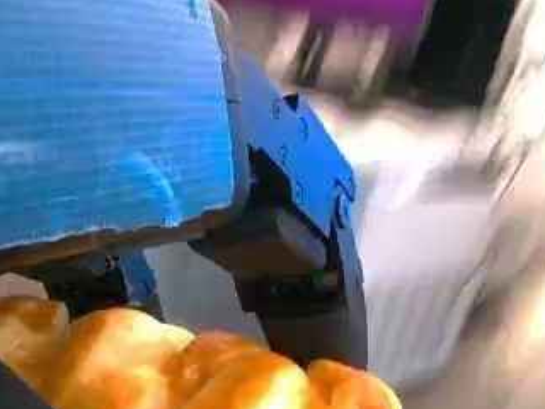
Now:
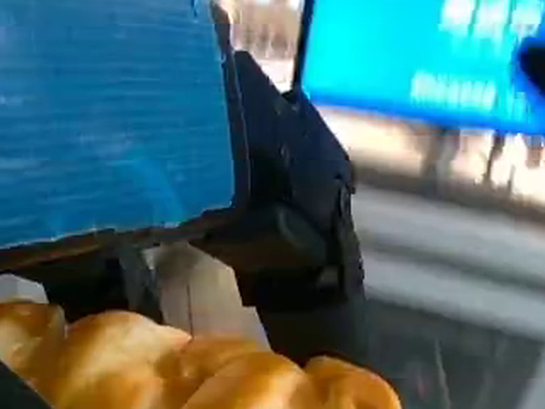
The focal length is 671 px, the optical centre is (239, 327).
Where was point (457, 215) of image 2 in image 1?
out of view
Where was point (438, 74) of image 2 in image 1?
out of view
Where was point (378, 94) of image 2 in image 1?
out of view
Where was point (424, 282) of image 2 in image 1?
out of view
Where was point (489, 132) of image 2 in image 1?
out of view
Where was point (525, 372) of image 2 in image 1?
out of view
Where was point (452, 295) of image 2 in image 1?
out of view
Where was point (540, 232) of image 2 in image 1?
out of view
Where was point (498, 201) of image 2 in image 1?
out of view
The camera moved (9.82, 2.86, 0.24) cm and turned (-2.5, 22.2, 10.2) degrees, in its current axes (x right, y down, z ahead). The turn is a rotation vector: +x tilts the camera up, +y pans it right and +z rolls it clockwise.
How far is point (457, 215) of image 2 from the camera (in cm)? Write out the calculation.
Match in image 1: out of view, so can't triangulate
Depth ≈ 96.5 cm
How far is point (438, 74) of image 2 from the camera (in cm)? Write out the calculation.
Match in image 1: out of view, so can't triangulate
Depth ≈ 105.9 cm
